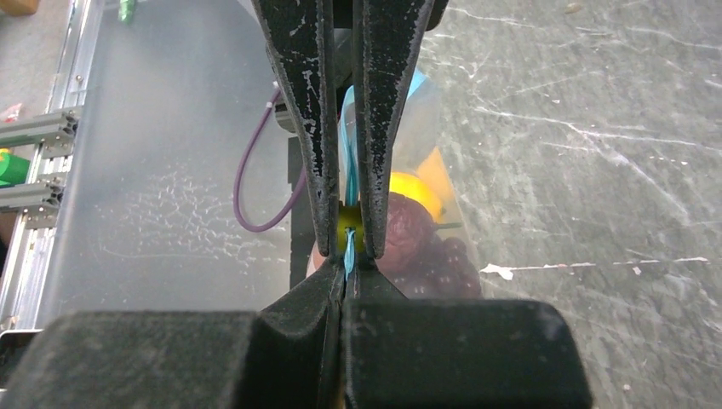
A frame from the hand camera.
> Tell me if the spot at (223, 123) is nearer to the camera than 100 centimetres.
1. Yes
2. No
1. Yes
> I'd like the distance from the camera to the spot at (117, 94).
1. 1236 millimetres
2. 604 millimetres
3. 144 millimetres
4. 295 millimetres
2. 604 millimetres
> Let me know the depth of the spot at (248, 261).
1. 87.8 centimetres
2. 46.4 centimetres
2. 46.4 centimetres
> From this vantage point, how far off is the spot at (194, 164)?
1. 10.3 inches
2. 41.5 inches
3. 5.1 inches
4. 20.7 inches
4. 20.7 inches
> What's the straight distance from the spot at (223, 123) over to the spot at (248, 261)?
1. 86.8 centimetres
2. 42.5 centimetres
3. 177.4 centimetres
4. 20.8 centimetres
4. 20.8 centimetres
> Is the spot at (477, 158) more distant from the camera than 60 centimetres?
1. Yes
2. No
2. No
